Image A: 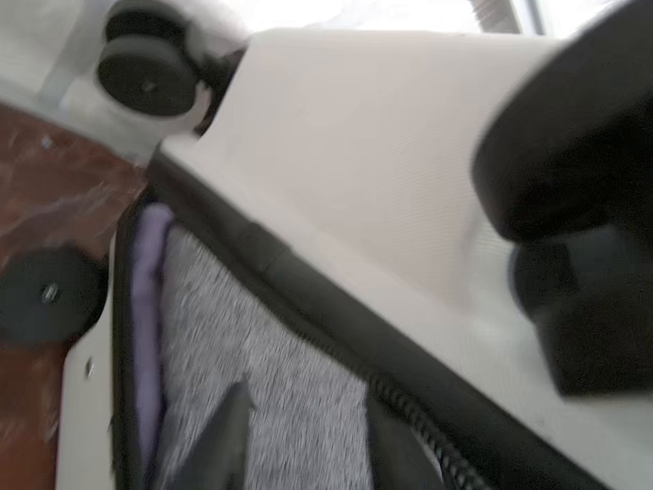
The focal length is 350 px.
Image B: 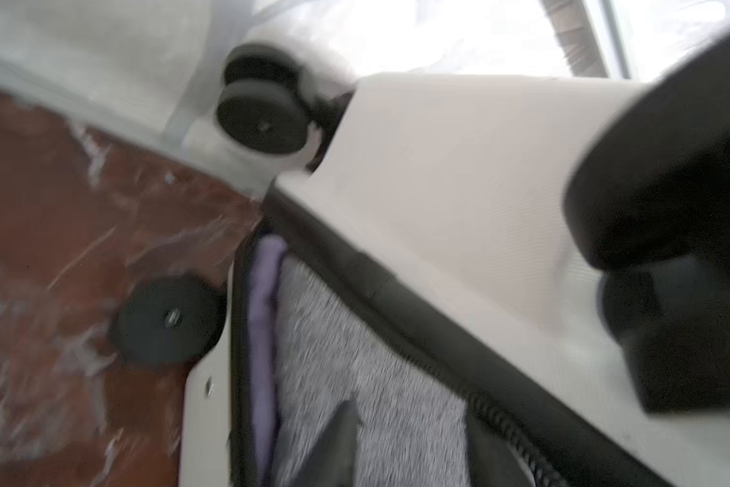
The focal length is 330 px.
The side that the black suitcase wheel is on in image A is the left.
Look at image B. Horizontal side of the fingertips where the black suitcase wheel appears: left
